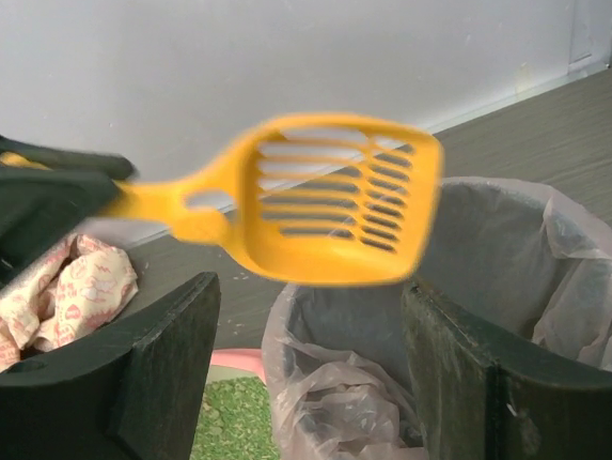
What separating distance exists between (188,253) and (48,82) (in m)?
0.340

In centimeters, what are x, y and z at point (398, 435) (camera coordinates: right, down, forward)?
(6.3, 13.9, 31.0)

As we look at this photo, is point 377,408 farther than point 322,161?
Yes

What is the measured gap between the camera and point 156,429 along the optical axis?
0.094m

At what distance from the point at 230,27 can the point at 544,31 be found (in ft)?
1.381

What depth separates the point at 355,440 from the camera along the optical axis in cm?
29.6

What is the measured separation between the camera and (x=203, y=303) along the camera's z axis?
0.427 ft

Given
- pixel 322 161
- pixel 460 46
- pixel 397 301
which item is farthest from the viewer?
pixel 460 46

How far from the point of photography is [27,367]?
7.5 cm

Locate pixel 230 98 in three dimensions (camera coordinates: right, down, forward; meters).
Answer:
(-0.108, -0.188, 0.666)

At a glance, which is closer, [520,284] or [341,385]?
[341,385]

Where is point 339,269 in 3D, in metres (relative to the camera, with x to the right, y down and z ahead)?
(0.020, 0.023, 0.269)

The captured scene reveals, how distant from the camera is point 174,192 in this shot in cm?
23.2

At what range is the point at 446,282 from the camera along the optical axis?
1.332 feet

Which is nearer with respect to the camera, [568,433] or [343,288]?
[568,433]

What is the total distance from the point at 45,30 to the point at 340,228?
51.5 cm

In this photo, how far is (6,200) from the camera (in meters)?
0.227

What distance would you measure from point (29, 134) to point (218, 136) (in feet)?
0.906

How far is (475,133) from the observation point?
2.223 feet

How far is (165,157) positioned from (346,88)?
12.15 inches

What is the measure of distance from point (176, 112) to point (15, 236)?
476 millimetres

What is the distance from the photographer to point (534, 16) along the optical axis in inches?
23.45

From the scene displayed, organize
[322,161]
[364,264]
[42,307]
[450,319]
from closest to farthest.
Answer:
[450,319] → [322,161] → [364,264] → [42,307]
